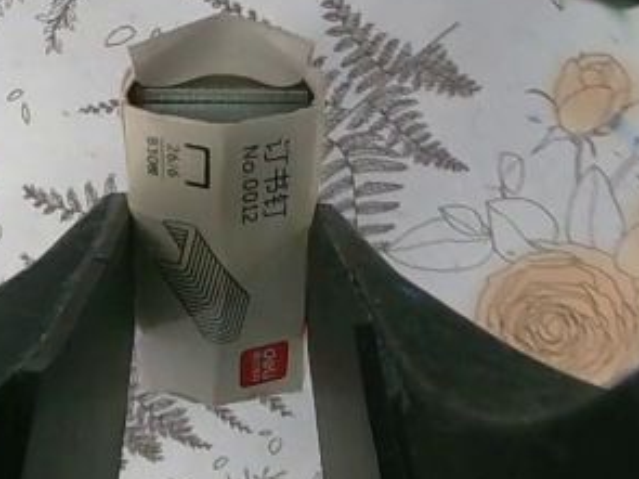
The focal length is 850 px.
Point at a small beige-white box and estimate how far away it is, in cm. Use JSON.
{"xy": [219, 193], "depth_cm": 12.3}
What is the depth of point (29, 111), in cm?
22.5
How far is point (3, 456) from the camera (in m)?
0.06
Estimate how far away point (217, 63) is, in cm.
13.3
